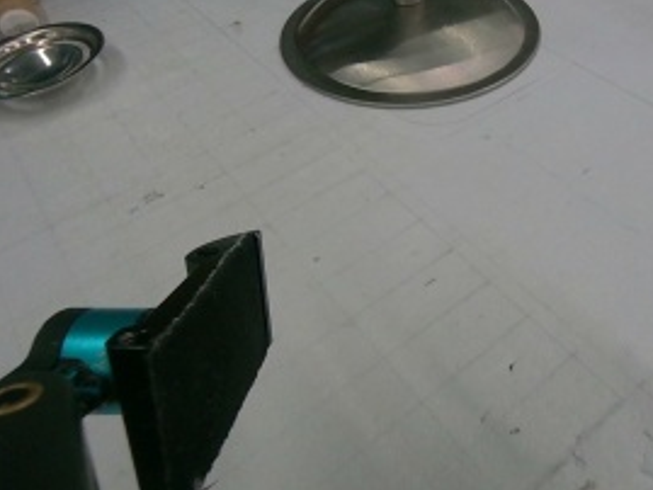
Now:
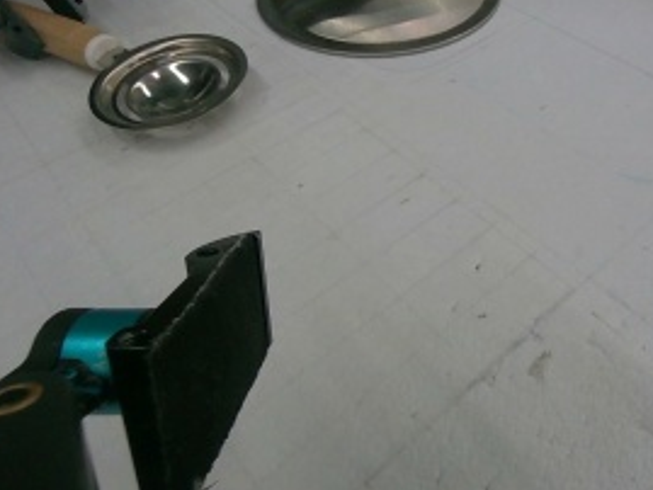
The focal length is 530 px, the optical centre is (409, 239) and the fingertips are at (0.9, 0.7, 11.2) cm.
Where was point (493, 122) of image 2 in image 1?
[531, 187]
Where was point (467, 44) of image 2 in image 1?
[502, 95]
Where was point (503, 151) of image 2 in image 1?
[542, 223]
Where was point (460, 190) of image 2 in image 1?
[492, 269]
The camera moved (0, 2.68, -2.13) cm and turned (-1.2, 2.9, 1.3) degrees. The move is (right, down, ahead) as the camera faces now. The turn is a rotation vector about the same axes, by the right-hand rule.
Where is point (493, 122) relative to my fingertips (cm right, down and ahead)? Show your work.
Same point in image 1: (531, 187)
Lens distortion: small
With the camera's turn undone = (531, 187) rotated by (1.2, -2.9, -1.3) degrees = (502, 174)
Shift in y = 174 - 122 = 52 px
Pixels from centre = 174 - 239 = -65 px
Depth = (focal length * move down - pixels from centre * move ahead) / shift = (530 * 2.68 - (-65) * (-2.13)) / 52 = (1420.4 - 138.45) / 52 = 1281.95 / 52 = 24.7 cm
Right of the camera = (x - centre x) * depth / focal length = (493 - 409) * 24.7 / 530 = 3.9 cm
Down from the camera = (y - centre y) * depth / focal length = (122 - 239) * 24.7 / 530 = -5.5 cm
Offset = (right, down, depth) - fingertips = (3.9, -5.5, 24.7) - (0.9, 0.7, 11.2) = (3.0, -6.2, 13.5) cm
Would the fingertips close on that exact spot? no
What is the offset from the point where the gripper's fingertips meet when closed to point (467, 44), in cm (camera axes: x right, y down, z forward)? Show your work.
Same point in image 1: (502, 95)
Lens distortion: small
With the camera's turn undone = (502, 95) rotated by (1.2, -2.9, -1.3) degrees = (472, 82)
Shift in y = 82 - 44 = 38 px
Pixels from centre = 82 - 239 = -157 px
Depth = (focal length * move down - pixels from centre * move ahead) / shift = (530 * 2.68 - (-157) * (-2.13)) / 38 = (1420.4 - 334.41) / 38 = 1085.99 / 38 = 28.6 cm
Right of the camera = (x - centre x) * depth / focal length = (467 - 409) * 28.6 / 530 = 3.1 cm
Down from the camera = (y - centre y) * depth / focal length = (44 - 239) * 28.6 / 530 = -10.5 cm
Offset = (right, down, depth) - fingertips = (3.1, -10.5, 28.6) - (0.9, 0.7, 11.2) = (2.2, -11.2, 17.4) cm
Would the fingertips close on that exact spot? no
